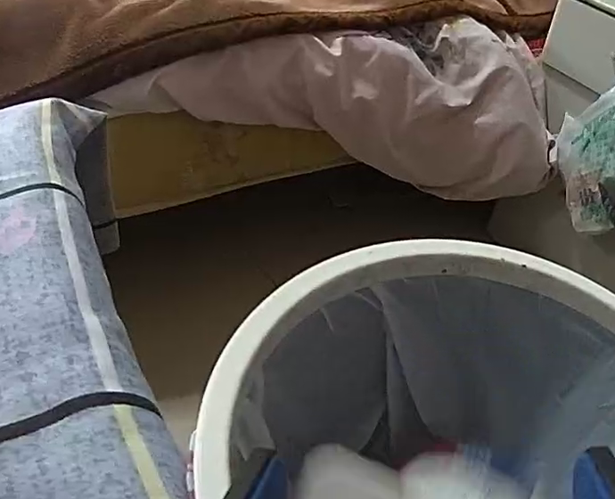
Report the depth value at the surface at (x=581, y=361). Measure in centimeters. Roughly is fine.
27 centimeters.
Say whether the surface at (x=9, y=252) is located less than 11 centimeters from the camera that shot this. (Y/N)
N.
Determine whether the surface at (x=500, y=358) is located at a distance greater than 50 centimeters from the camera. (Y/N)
N.
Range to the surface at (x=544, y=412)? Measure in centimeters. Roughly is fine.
28 centimeters.
